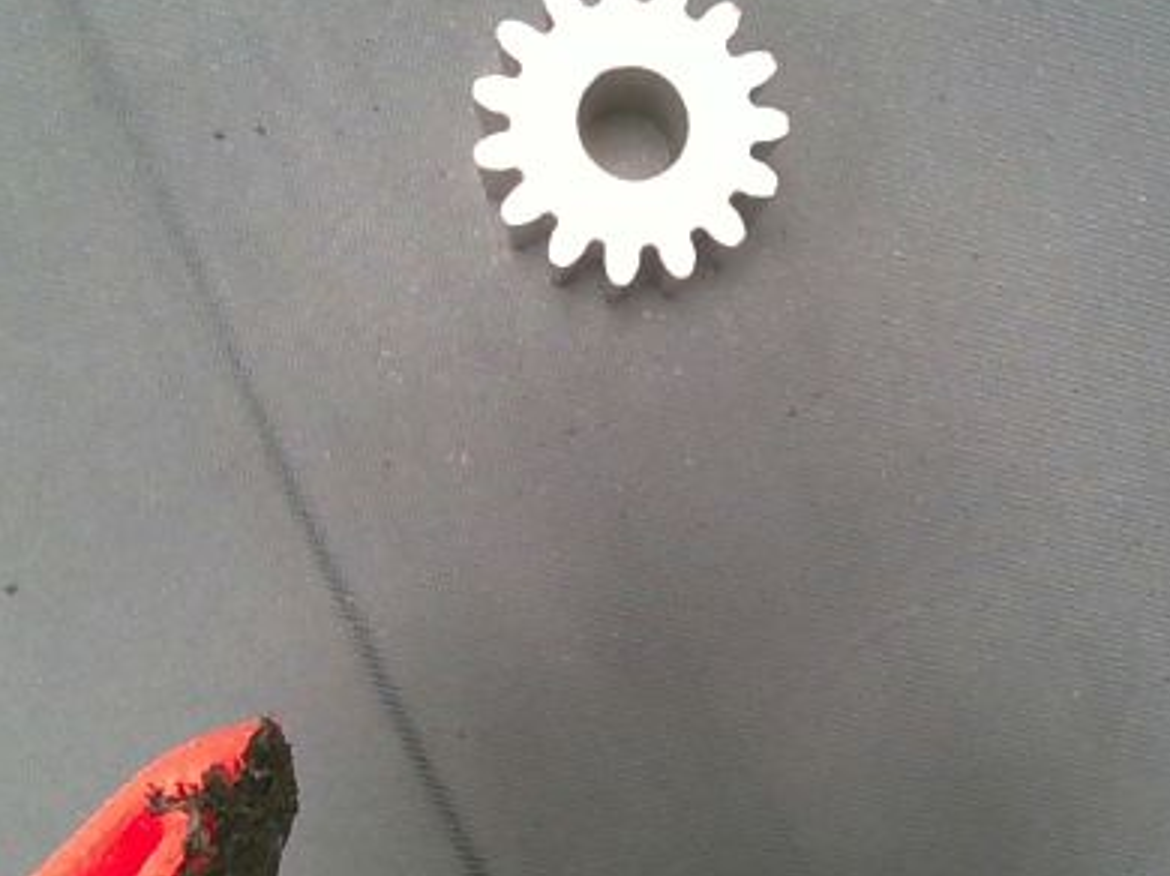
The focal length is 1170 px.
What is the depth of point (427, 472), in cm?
17.6
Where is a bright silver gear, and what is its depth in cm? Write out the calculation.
Location: (628, 43)
Endpoints: (546, 8), (707, 236)
Size in pixels = √((707 − 546)² + (236 − 8)²) = 279 px
Physical size ≈ 3.6 cm
Distance from the camera = focal length × physical size ÷ size in pixels = 1170 × 3.6 ÷ 279 = 15.1 cm
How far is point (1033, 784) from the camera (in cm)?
19.2
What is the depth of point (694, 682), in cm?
18.4
